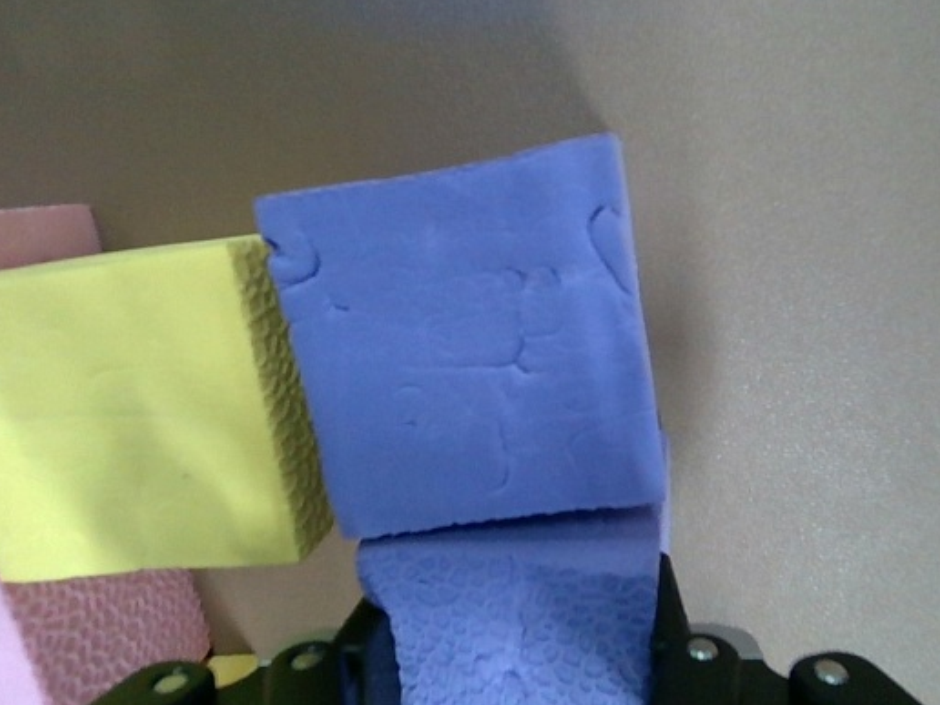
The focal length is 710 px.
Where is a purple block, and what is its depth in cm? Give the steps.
Position in the image: (509, 665)
Edge pixels: (398, 660), (650, 634)
Size in the image = sqrt((650 - 398)**2 + (660 - 634)**2) = 253 px
Actual size ~ 4.5 cm
Depth = focal length * actual size / size in the image = 710 * 4.5 / 253 = 12.6 cm
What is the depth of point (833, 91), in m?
0.160
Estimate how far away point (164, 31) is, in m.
0.168
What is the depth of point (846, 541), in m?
0.182
